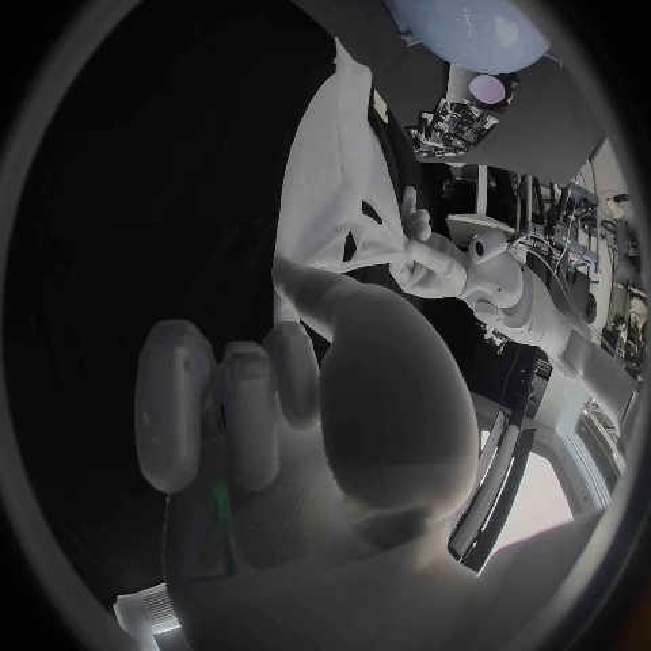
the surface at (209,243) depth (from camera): 38 centimeters
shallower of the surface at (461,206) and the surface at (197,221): the surface at (197,221)
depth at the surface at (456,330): 222 centimeters
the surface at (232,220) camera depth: 41 centimeters
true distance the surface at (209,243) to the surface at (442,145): 72 centimeters
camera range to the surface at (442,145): 39 centimeters
